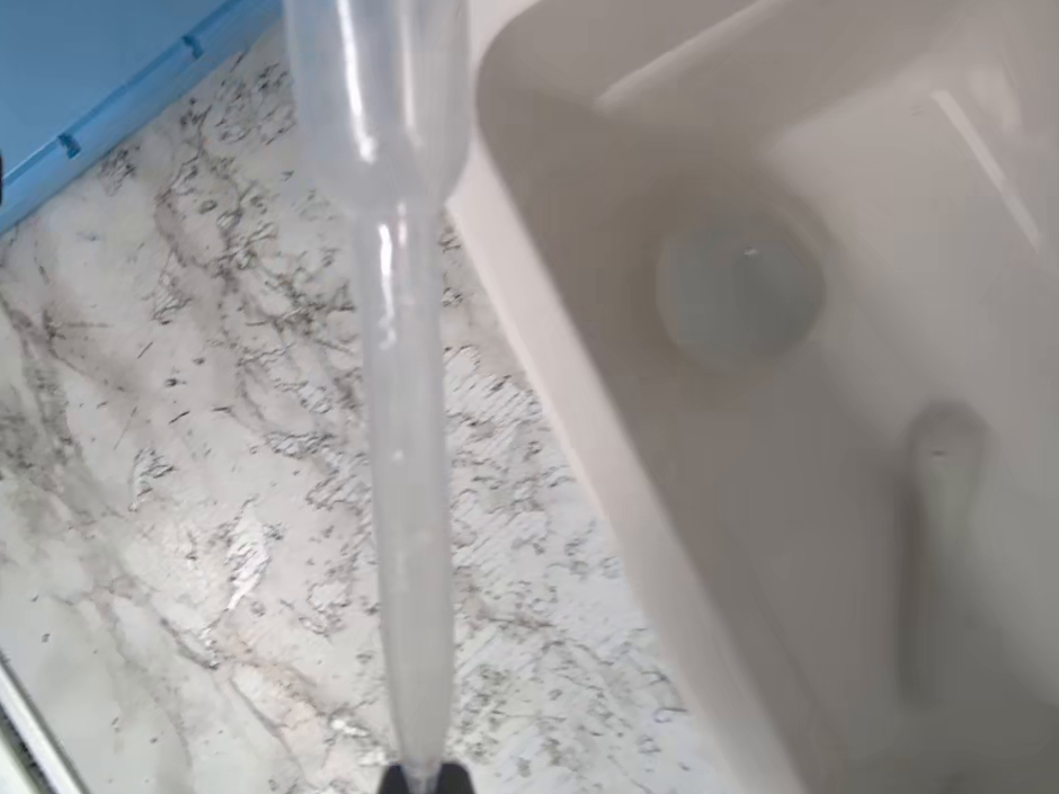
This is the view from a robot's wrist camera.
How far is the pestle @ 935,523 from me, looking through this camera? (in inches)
The depth of the pestle @ 935,523 is 11.8 in.
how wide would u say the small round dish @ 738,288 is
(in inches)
Side to side, the width of the small round dish @ 738,288 is about 2.7 in.
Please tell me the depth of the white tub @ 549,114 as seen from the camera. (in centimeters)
From the viewpoint of this photo, the white tub @ 549,114 is 20.7 cm away.
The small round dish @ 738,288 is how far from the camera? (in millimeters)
The estimated depth of the small round dish @ 738,288 from the camera is 321 mm.
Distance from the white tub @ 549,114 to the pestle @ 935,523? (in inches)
From the pestle @ 935,523 to the white tub @ 549,114 it is 9.0 in.
